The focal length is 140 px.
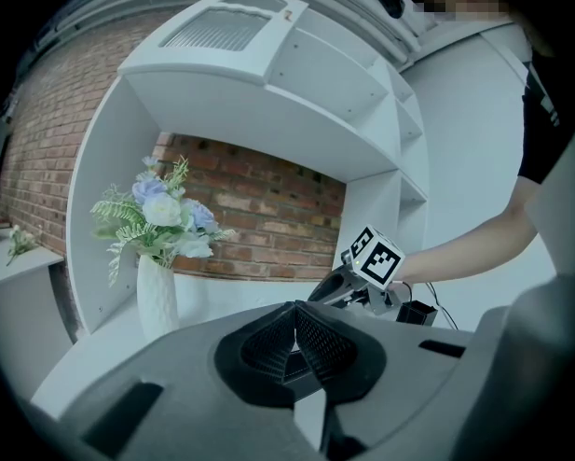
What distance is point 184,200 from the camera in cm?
21.1

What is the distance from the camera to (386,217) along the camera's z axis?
0.354 meters

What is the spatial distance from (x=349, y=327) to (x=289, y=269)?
496 millimetres

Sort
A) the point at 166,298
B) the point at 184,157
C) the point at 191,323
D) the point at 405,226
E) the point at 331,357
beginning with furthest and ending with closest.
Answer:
the point at 405,226 > the point at 184,157 > the point at 191,323 > the point at 166,298 > the point at 331,357

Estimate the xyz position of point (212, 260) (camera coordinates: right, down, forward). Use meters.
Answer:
(-0.259, 0.104, 0.444)

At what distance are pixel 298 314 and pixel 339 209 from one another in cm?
59.0

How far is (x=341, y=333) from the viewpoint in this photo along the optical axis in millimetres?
60

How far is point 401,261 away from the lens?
176 mm

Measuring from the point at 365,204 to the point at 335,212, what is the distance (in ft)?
0.605

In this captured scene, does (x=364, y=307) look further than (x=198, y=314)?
No

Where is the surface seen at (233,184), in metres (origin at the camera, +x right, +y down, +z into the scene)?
(-0.183, -0.157, 0.448)

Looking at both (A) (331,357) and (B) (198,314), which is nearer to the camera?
(A) (331,357)

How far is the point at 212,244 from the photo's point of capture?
442 millimetres

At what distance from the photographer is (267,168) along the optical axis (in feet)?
1.587

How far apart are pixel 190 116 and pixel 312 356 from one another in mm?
472

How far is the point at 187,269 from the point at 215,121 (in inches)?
17.86

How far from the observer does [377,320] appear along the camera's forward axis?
0.225ft

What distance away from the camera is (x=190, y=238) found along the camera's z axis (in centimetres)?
16.9

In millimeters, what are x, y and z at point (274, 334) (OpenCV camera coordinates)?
(-8, 65, 76)

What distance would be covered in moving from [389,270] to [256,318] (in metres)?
0.198

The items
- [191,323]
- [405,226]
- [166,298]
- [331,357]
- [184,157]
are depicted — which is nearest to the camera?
[331,357]

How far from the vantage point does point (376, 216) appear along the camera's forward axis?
0.384 metres
